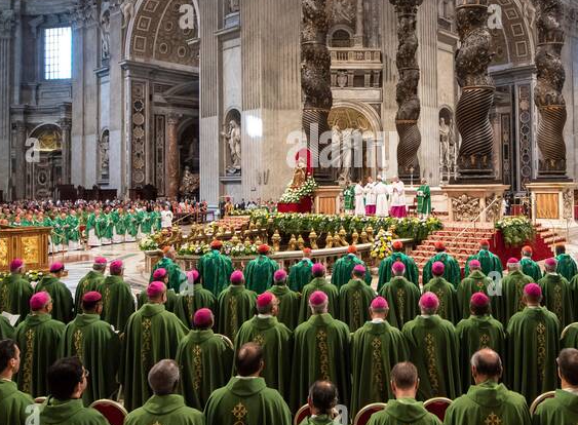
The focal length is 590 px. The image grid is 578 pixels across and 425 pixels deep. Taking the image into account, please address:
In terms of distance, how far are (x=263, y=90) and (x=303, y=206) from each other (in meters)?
8.27

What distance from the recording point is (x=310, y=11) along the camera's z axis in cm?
1404

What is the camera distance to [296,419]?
4822mm

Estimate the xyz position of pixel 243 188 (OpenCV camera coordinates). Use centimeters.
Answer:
(-154, -89, 2172)

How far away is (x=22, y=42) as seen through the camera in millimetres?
32619

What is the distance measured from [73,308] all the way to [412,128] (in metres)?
9.64

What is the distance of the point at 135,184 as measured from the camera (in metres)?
27.3

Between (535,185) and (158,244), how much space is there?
324 inches

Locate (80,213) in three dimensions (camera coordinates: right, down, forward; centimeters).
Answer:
(-674, 0, 2026)

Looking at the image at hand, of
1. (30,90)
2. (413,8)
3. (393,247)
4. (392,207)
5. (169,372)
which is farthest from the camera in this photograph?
(30,90)

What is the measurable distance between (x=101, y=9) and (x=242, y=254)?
22914 millimetres

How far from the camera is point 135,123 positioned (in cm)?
2759

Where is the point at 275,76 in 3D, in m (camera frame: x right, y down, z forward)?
(-0.40, -4.90, 21.40)

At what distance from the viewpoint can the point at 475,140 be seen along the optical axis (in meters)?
11.1

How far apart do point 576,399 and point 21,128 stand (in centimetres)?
3423

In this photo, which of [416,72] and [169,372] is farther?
[416,72]

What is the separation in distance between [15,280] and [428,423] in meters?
5.81

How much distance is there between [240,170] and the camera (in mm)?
22285

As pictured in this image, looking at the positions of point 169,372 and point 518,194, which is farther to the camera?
point 518,194

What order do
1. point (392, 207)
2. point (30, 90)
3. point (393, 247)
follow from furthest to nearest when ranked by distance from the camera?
point (30, 90), point (392, 207), point (393, 247)

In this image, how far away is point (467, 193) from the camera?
11.1 m

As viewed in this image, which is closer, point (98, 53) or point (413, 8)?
point (413, 8)

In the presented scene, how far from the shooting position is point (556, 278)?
6043mm
